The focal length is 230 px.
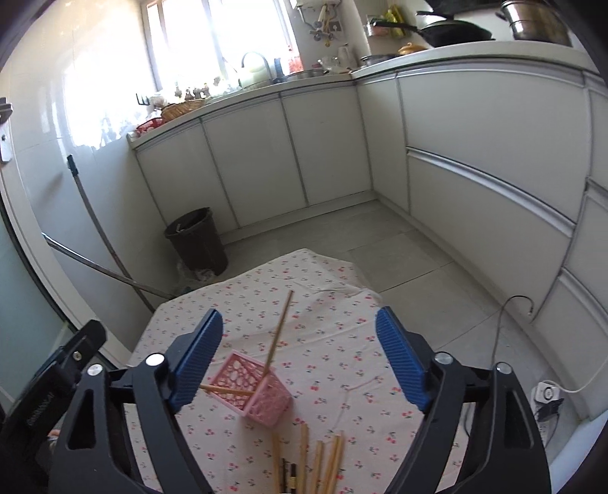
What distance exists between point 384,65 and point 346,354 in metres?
0.970

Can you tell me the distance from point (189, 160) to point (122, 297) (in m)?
0.727

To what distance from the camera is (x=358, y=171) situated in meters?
1.238

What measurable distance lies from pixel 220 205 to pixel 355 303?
0.968 meters

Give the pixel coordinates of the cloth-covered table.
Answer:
(334, 274)

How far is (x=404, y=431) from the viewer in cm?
22.6

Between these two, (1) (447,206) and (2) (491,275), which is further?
(1) (447,206)

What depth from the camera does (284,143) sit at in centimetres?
108.5

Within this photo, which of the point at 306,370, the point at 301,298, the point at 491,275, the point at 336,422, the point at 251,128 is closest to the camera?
the point at 336,422

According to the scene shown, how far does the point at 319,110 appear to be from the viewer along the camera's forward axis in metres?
1.022

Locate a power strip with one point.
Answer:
(543, 432)

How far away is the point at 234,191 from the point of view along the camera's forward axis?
1.161 m

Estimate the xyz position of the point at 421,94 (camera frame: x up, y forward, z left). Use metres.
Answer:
(0.529, 0.580, -0.412)

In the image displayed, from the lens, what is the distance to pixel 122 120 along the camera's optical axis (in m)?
0.794

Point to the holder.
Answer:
(253, 391)

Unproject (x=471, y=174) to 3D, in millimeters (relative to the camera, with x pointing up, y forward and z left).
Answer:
(229, 529, -508)

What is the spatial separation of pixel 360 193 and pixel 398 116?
23.06 inches

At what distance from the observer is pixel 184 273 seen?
40.79 inches

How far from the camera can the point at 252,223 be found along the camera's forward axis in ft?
4.210

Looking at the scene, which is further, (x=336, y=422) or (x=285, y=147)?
(x=285, y=147)
